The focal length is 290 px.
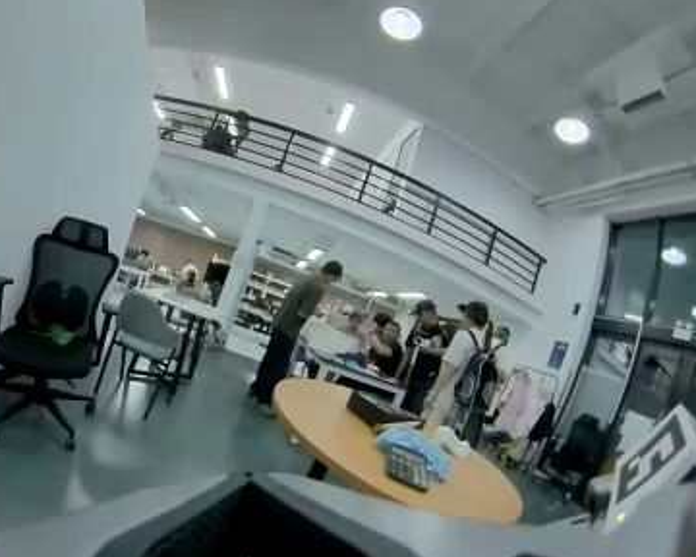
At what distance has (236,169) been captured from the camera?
382.2 centimetres

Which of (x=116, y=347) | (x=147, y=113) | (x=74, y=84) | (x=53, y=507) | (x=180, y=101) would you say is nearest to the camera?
(x=53, y=507)

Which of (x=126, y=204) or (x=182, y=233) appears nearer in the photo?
(x=126, y=204)

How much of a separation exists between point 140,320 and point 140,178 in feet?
4.373

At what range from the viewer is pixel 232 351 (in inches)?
165.16

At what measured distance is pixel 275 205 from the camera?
160.38 inches

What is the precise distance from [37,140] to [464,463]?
236.3 centimetres

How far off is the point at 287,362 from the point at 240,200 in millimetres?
2744

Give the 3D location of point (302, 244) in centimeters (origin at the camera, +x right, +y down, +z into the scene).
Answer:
(-68.0, -53.2, 452.9)

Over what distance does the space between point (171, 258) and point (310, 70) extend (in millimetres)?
3767

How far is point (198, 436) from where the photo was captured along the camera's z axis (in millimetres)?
1567

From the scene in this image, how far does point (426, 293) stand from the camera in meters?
4.836

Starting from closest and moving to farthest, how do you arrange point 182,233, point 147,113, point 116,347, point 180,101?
1. point 147,113
2. point 116,347
3. point 180,101
4. point 182,233

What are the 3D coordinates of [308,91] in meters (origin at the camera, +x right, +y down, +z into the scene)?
(-0.457, -2.922, 4.314)

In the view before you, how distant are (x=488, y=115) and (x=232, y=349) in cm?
497.2

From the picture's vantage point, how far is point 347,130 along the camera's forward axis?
4764 millimetres

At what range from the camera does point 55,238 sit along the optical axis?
1.079 meters

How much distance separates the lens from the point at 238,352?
4223 millimetres

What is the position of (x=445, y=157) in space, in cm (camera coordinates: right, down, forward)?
(157.8, -189.4, 470.9)

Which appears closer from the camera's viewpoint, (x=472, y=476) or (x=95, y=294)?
(x=472, y=476)

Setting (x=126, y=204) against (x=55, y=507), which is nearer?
(x=55, y=507)

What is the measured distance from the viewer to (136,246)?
453.4 centimetres

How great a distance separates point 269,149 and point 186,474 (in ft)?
13.873
